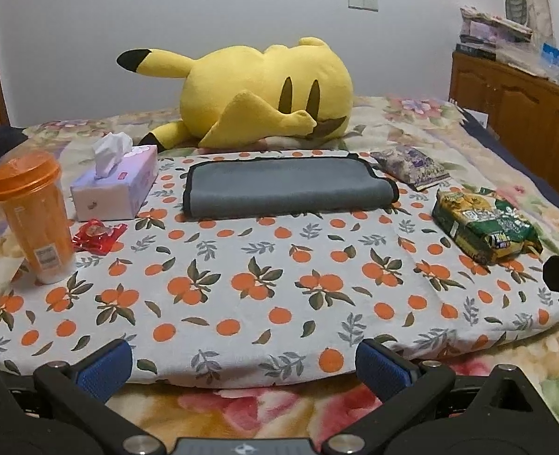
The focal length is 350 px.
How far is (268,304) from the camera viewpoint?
320 millimetres

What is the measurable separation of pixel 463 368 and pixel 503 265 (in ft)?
0.578

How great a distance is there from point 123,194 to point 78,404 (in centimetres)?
40.5

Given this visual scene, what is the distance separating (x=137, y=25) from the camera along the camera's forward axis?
56.00 inches

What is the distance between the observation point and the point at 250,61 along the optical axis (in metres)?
0.694

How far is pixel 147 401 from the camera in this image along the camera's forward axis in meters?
0.243

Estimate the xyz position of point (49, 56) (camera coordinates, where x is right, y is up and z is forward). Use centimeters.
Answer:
(-117.1, 94.8, 137.4)

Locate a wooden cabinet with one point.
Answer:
(547, 125)

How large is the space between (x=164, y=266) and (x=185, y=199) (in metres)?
0.112

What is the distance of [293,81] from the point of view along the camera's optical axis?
701 mm

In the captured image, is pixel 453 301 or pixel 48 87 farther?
pixel 48 87

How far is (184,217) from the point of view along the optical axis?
45.0cm

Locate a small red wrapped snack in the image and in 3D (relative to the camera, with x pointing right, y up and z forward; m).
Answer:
(98, 235), at (-0.222, -0.006, 0.389)

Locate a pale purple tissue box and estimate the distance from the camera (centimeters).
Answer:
(115, 188), 42.0 centimeters

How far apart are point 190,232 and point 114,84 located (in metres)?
1.551

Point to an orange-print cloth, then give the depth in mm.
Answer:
(243, 293), 332 mm

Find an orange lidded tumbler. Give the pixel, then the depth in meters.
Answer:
(33, 219), 0.283 meters

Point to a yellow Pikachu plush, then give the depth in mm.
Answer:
(266, 95), 695 mm

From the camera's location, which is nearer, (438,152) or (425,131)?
(438,152)

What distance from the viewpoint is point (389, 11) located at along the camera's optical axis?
1.571m

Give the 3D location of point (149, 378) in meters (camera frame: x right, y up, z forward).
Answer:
(-0.103, -0.120, 0.247)

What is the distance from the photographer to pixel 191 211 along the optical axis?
0.437 m

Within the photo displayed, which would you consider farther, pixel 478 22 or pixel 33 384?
pixel 478 22
